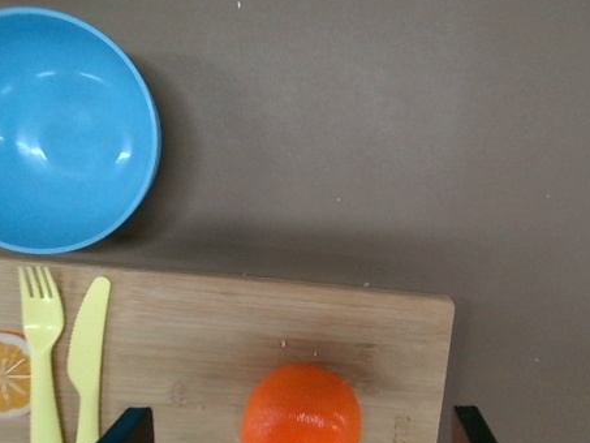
**Question:** If the goal is to get the wooden cutting board at (192, 338) nearer the photo's vertical midline, should I tap its right or left side?
**Answer:** left

**Question:** Which side edge of the image, left or right, would the wooden cutting board at (192, 338) reach if pushed sideways along the longest route out?
**Answer:** right

